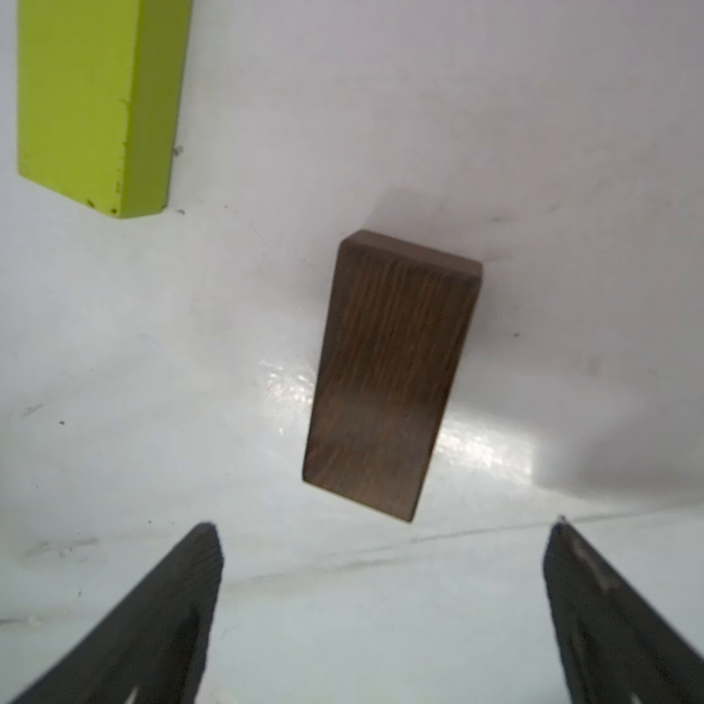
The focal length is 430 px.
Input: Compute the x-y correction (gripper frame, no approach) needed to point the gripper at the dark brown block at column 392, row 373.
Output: Go 4 millimeters to the right and 34 millimeters up.
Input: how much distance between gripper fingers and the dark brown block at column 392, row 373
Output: About 37 millimeters straight-line.
